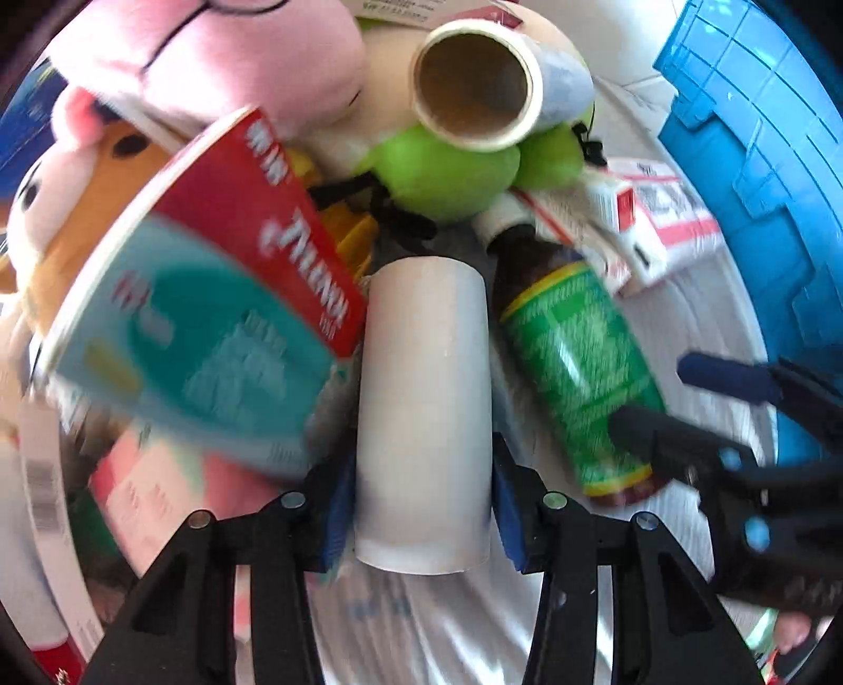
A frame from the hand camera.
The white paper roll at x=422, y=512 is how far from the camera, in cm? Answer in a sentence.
The white paper roll at x=422, y=512 appears at a camera distance of 8.6 cm.
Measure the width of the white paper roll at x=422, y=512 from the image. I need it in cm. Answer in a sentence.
The width across the white paper roll at x=422, y=512 works out to 4.3 cm.
